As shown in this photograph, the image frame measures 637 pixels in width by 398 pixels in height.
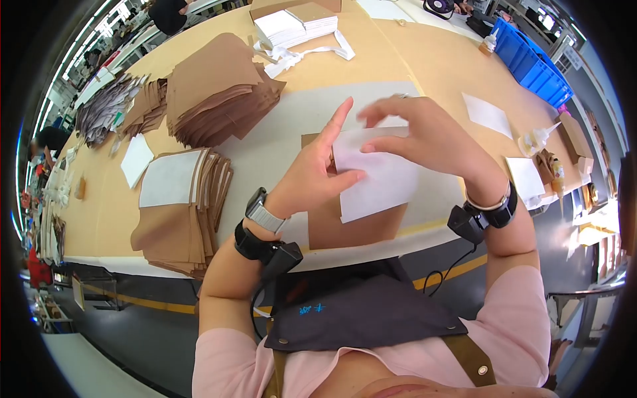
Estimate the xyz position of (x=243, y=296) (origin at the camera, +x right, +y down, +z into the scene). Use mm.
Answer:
(-120, 139, 266)

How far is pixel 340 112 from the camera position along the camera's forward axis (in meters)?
0.22

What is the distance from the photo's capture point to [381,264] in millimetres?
469

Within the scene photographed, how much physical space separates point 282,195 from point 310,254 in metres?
0.14

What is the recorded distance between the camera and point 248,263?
10.19 inches

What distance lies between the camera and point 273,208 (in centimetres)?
24.7

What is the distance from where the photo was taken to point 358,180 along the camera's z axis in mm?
255

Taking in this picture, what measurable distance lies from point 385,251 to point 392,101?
250mm

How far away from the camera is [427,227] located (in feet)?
1.10

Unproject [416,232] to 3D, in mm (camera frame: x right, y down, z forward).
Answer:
(164, 50, 332)

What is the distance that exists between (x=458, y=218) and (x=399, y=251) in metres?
0.16

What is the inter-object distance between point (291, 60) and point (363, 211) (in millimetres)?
457

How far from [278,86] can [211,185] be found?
0.924ft

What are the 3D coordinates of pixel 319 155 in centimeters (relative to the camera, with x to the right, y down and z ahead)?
(-0.4, -5.5, 22.8)

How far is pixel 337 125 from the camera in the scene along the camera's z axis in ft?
0.73

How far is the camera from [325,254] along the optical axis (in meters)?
0.33

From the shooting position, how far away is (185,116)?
0.941 ft
